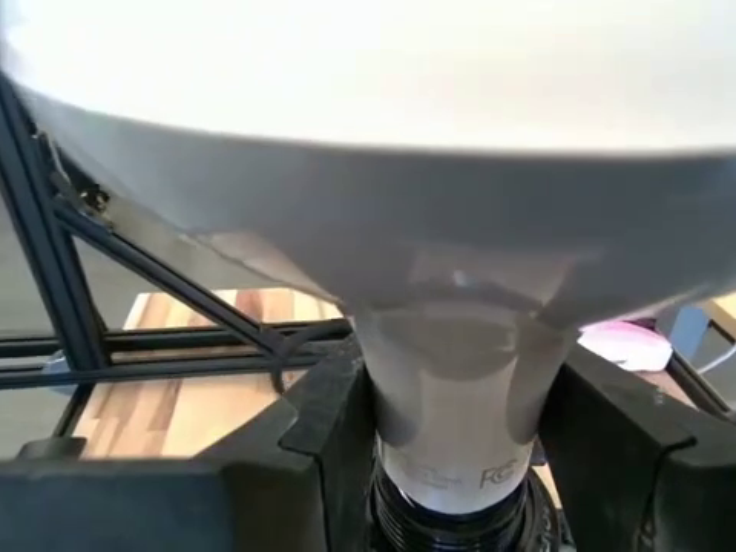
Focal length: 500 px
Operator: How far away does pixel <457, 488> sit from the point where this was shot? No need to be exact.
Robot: Roughly 9 cm.
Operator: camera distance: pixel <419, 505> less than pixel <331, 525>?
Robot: No.
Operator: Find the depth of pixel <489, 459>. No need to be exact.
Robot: 8 cm from the camera.
